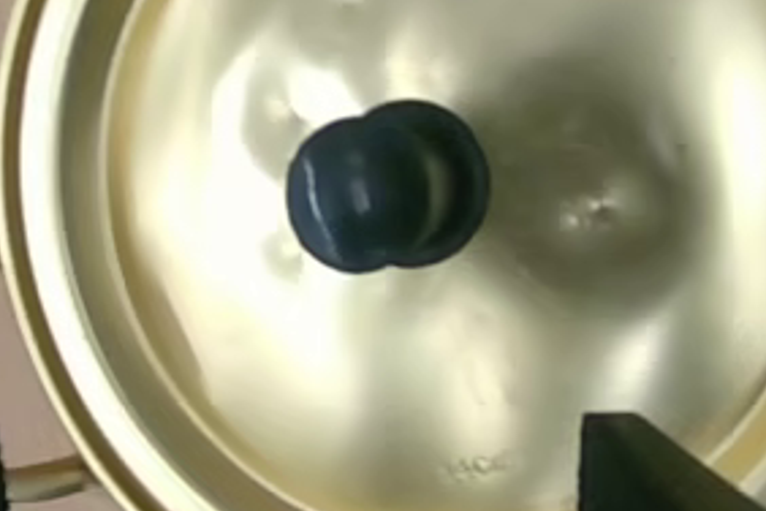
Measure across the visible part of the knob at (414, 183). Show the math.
Actual span ≈ 3.3 cm
Opposite edges: (287, 197), (490, 176)
Span in pixels = sqrt((490 - 287)^2 + (197 - 176)^2) = 204 px
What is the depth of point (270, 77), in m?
0.190
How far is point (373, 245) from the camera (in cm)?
15.6
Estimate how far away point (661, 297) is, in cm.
17.0
